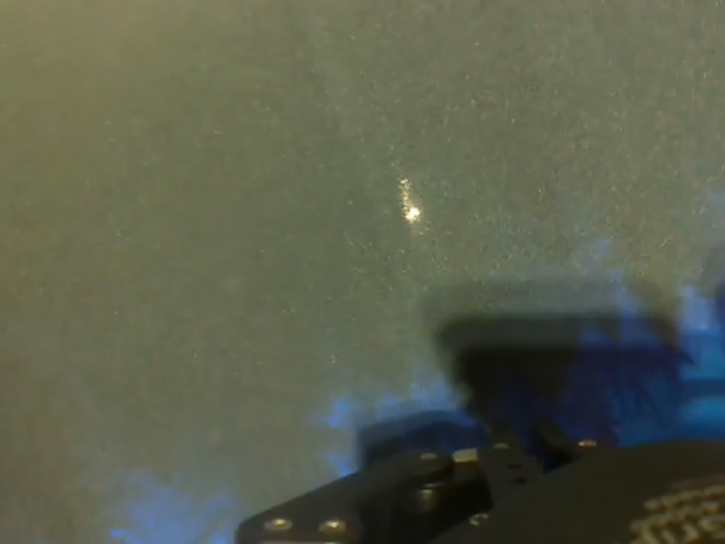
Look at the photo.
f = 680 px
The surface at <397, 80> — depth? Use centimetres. 28.1 cm
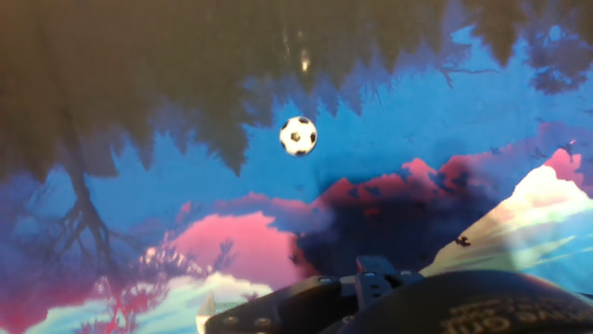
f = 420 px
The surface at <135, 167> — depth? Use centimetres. 42.3 cm
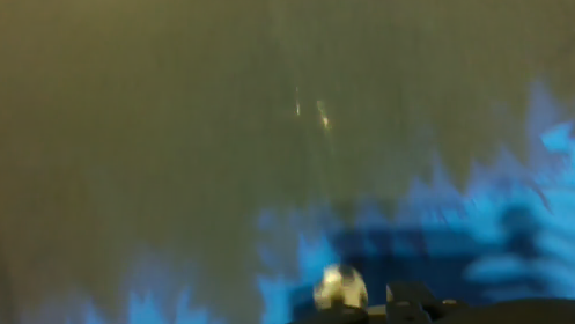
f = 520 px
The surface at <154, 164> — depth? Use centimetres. 36.8 cm
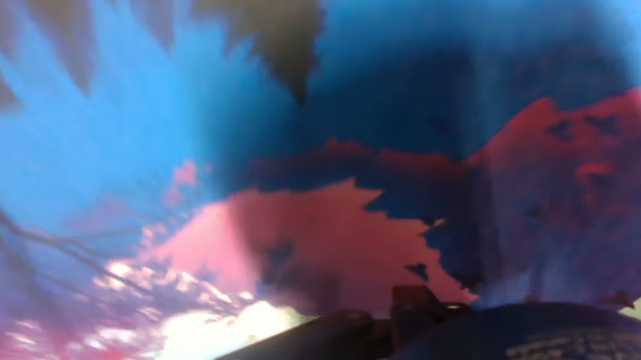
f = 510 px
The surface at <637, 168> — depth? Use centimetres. 24.3 cm
